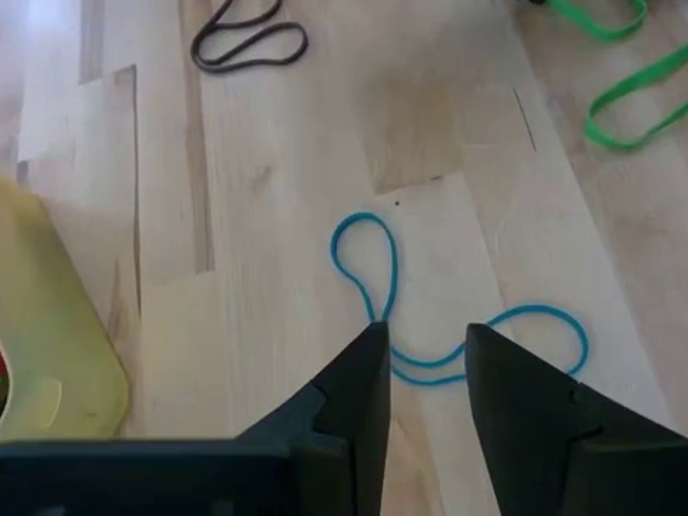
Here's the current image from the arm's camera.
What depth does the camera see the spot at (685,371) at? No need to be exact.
It's roughly 0.16m from the lens.
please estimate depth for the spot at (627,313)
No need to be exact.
It's about 0.17m away.
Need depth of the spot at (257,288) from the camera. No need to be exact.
0.23m.
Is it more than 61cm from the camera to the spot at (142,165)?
Nope.
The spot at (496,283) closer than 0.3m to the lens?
Yep.
